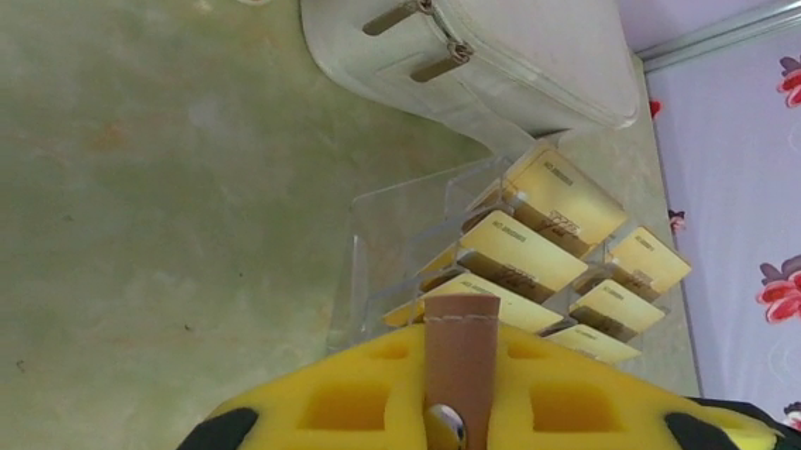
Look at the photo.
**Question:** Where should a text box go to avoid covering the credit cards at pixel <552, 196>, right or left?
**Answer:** left

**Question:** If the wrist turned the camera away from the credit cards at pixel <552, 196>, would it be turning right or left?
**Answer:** left

